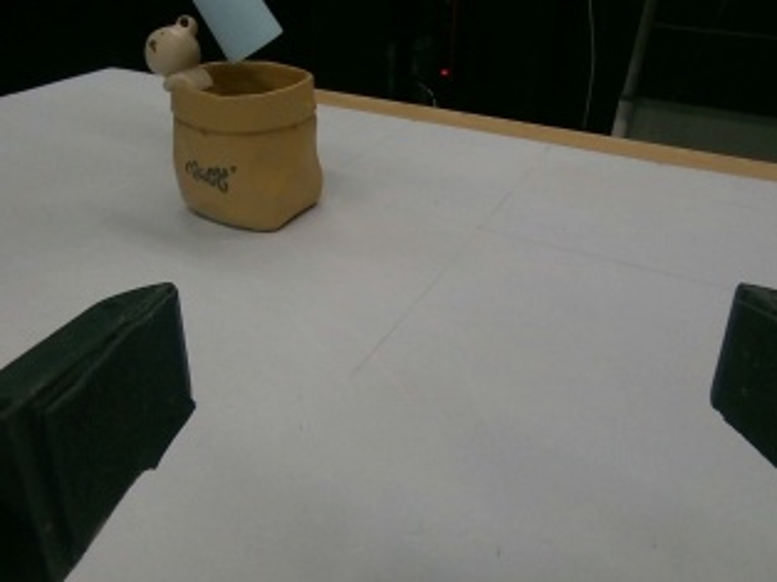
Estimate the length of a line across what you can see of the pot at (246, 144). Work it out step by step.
True size ≈ 7.8 cm
Edges: (173, 150), (314, 143)
Apparent size = √((314 − 173)² + (150 − 143)²) = 141 px
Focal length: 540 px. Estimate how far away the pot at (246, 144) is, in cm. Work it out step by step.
Distance = focal length × true size / apparent size = 540 × 7.8 / 141 = 29.9 cm
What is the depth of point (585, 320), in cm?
23.8
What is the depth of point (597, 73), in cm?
155.2
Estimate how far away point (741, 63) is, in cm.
137.6
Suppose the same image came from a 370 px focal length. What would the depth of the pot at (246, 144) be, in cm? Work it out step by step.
Distance = focal length × true size / apparent size = 370 × 7.8 / 141 = 20.5 cm
